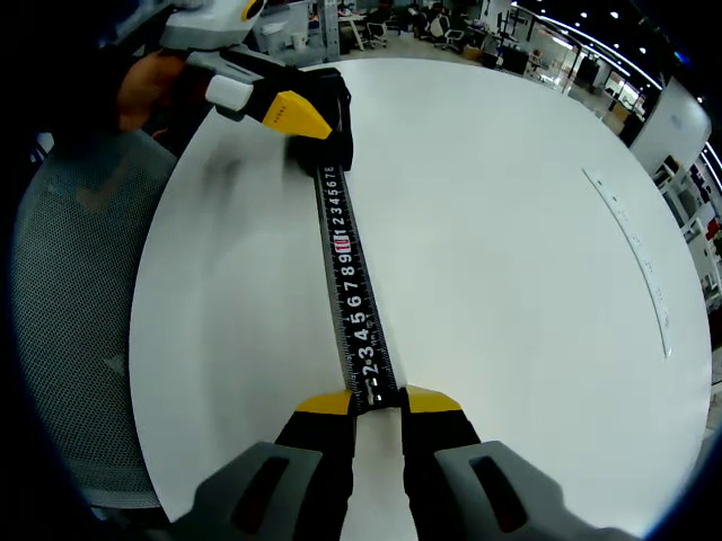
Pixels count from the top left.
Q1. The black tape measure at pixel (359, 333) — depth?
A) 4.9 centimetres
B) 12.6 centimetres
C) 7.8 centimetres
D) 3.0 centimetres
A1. B

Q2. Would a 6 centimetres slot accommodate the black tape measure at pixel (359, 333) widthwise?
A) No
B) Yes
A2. B

